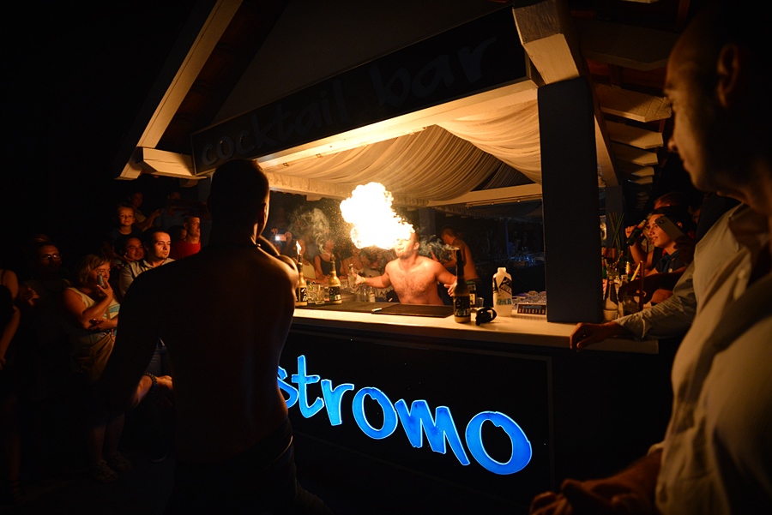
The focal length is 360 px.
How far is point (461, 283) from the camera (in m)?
1.740
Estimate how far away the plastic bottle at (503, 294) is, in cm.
187.0
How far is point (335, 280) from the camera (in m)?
2.579
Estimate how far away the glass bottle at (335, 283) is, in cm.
262.0
